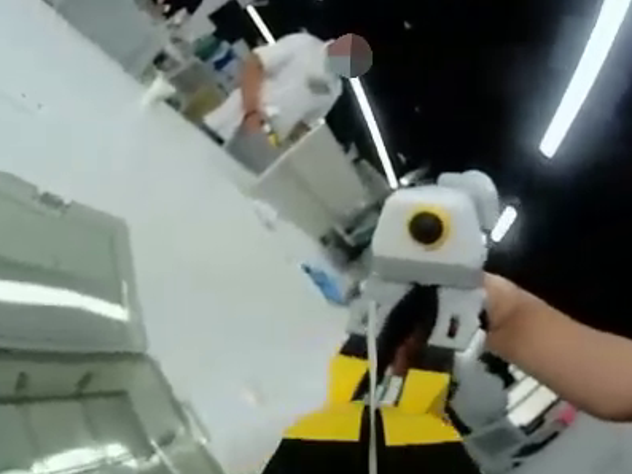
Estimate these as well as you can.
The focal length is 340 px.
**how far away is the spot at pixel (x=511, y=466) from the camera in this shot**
205.2 cm.

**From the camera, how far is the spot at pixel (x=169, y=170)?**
68.3 cm.

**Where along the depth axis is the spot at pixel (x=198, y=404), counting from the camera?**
28.6 cm.

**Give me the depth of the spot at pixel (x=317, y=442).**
7.8 cm.

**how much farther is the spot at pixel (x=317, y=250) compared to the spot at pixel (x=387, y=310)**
141.9 cm.

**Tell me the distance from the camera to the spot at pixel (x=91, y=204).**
35.8 cm.

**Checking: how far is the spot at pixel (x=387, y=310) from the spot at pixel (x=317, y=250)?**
142.0 cm.

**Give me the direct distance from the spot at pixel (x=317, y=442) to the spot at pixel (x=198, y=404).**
26.1 cm.

